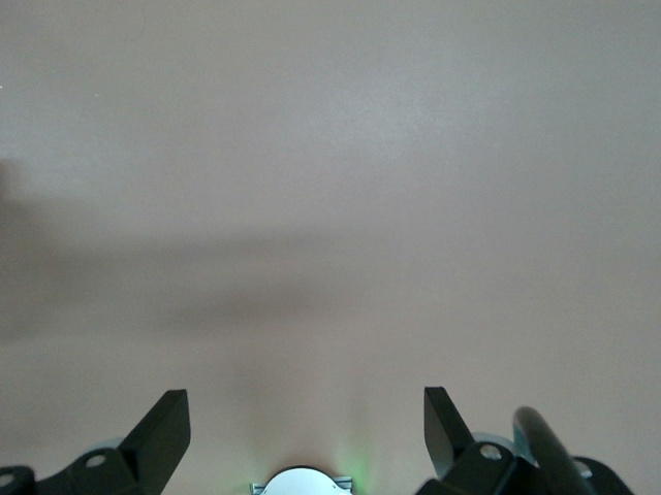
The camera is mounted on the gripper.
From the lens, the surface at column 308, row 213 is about 63.3 centimeters away.
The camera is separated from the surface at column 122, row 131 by 60.6 centimeters.
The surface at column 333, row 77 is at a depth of 59.2 centimeters.
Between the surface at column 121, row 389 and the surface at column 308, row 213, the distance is 45.1 centimeters.
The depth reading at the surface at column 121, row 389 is 69.3 centimeters.
